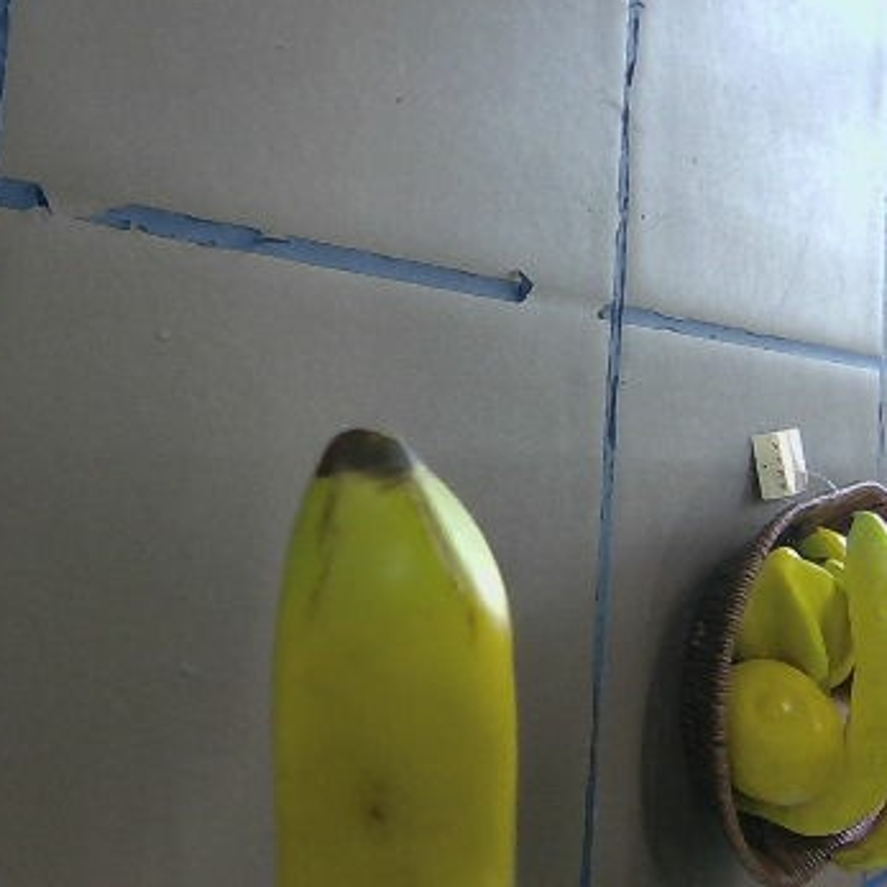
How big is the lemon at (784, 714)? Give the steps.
True size ≈ 7.2 cm
Edges: (784, 665), (784, 803)
Apparent size = 803 − 665 = 138 px
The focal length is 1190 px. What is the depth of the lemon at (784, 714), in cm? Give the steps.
Distance from the camera = focal length × true size / apparent size = 1190 × 7.2 / 138 = 62.1 cm
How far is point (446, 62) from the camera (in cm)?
55.3
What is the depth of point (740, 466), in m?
0.755
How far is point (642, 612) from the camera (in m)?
0.670
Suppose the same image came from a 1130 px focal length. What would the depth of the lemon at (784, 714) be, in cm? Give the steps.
Distance from the camera = focal length × true size / apparent size = 1130 × 7.2 / 138 = 59.0 cm
